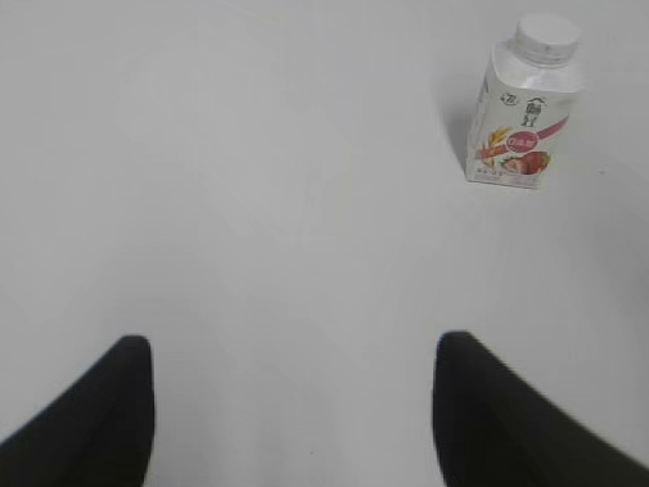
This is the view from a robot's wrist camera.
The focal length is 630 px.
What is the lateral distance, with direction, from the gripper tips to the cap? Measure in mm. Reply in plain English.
Relative to the jaws, the side-to-side position of the cap is 151 mm to the right.

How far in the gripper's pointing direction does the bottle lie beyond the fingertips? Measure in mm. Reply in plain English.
Only counting the approach direction, the bottle is forward of the fingertip plane by 273 mm.

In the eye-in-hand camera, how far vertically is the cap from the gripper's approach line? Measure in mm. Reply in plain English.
Seen from the wrist camera, the cap sits off the gripper axis vertically, at 27 mm up.

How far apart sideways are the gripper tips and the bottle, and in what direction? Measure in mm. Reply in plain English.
The off-center distance of the bottle from the gripper centerline is 144 mm to the right.

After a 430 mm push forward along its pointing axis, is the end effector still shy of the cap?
No

